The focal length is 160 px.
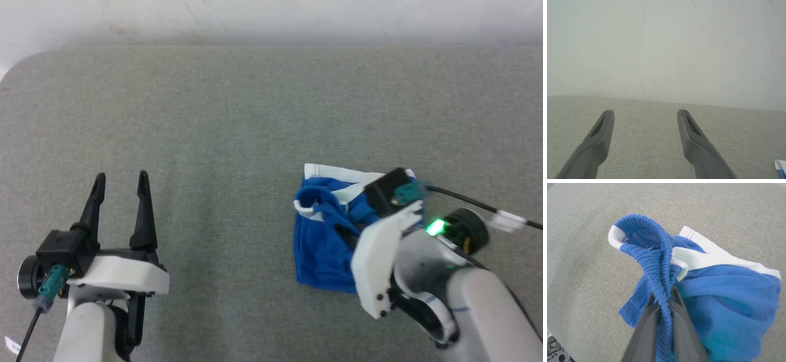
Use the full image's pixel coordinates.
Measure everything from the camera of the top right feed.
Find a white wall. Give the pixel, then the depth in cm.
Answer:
(652, 36), 46.1 cm

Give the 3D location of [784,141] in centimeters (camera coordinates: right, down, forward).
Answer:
(21.4, 9.5, 30.8)

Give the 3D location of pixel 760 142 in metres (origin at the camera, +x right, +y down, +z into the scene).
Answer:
(0.164, 0.093, 0.296)

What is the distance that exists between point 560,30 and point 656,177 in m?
0.461

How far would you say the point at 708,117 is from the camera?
0.357 meters

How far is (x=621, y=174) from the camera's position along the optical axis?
201mm

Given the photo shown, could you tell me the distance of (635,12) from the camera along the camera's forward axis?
1.405 feet

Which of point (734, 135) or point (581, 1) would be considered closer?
point (734, 135)

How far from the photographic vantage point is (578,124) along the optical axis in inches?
11.08

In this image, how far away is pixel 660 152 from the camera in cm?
24.3

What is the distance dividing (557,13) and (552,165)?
0.401 m

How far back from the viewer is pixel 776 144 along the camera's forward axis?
0.973ft

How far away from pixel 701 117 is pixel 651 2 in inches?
12.42

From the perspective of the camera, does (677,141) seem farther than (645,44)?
No

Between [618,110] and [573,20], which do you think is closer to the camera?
[618,110]

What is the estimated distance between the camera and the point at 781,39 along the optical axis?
49.5 cm

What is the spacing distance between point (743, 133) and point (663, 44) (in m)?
0.308

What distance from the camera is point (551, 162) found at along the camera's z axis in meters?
0.204
